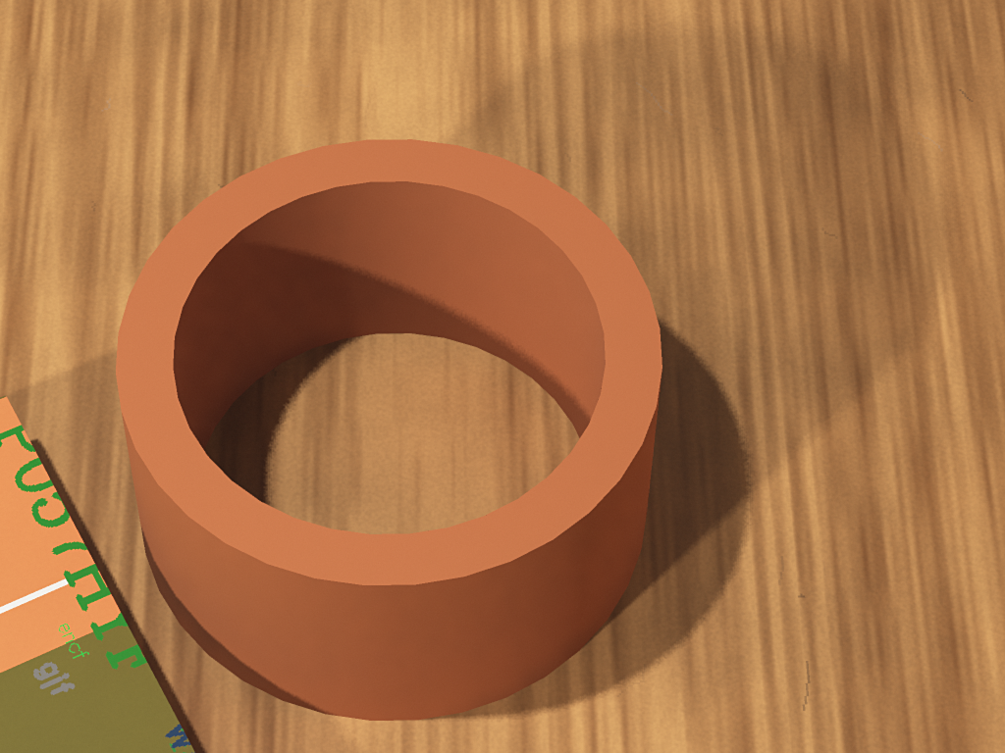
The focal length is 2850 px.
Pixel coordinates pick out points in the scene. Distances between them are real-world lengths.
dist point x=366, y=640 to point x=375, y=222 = 8.6 cm.
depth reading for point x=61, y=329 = 56.2 cm.
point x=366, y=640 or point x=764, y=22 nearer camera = Point x=366, y=640.
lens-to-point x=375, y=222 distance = 53.3 cm.
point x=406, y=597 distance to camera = 47.8 cm.
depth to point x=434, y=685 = 50.5 cm.
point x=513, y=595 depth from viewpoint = 48.8 cm.
